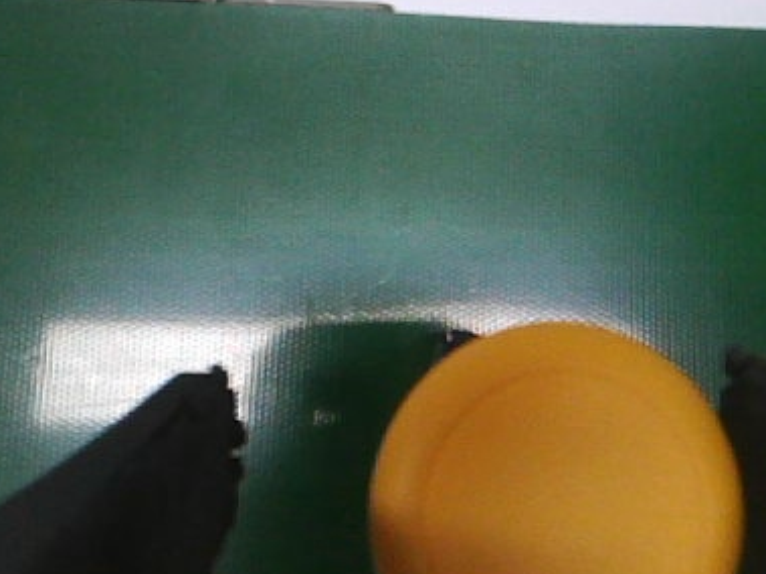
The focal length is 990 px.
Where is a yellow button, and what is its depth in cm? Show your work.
Location: (558, 510)
Opposite edges: (370, 520), (742, 520)
Size in the image = 742 − 370 = 372 px
Actual size ≈ 3.8 cm
Distance from the camera = focal length × actual size ÷ size in the image = 990 × 3.8 ÷ 372 = 10.1 cm
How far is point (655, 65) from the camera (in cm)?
18.7
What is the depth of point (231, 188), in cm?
17.8
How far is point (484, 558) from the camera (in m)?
0.10
